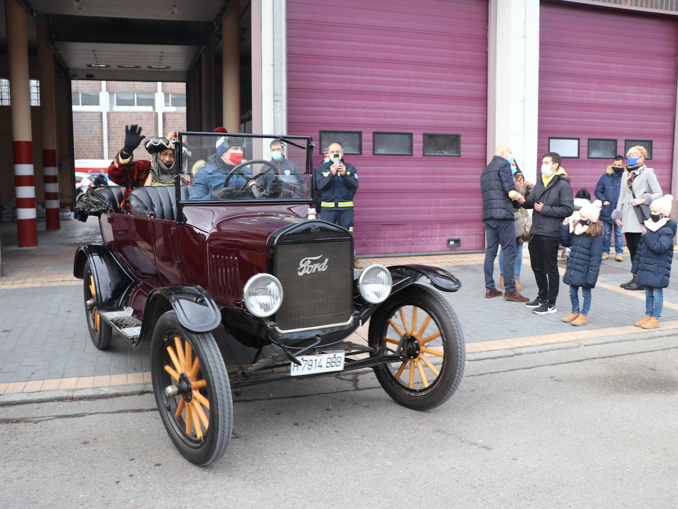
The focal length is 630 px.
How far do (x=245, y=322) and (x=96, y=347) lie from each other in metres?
2.29

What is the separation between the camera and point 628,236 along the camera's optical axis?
25.5 feet

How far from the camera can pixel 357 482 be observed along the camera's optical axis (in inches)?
120

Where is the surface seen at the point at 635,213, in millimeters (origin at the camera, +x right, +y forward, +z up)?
(3567, 7524, 491)

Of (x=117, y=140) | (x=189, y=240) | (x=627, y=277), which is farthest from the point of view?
(x=117, y=140)

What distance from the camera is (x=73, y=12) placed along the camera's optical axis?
14.0 metres

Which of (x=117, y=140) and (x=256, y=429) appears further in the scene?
(x=117, y=140)

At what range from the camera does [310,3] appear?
902 cm

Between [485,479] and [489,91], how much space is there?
26.5ft

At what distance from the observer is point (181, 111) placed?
4625 centimetres

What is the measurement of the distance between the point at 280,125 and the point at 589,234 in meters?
4.37

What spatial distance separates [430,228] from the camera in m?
10.0

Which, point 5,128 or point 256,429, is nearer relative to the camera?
point 256,429

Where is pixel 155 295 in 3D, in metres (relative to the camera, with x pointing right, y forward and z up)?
(-1.08, 3.72, -0.24)

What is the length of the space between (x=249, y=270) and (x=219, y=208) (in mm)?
811

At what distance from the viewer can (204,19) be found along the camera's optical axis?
15.0 metres

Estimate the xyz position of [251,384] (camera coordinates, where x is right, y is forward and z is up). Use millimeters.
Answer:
(-468, 3394, -700)

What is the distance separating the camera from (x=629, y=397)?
4255 millimetres

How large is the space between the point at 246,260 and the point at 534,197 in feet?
12.8

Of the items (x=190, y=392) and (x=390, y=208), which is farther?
(x=390, y=208)

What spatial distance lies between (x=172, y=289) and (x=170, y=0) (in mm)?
11147

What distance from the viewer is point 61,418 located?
3.92 metres

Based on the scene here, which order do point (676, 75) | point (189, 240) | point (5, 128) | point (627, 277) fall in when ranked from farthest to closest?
1. point (5, 128)
2. point (676, 75)
3. point (627, 277)
4. point (189, 240)
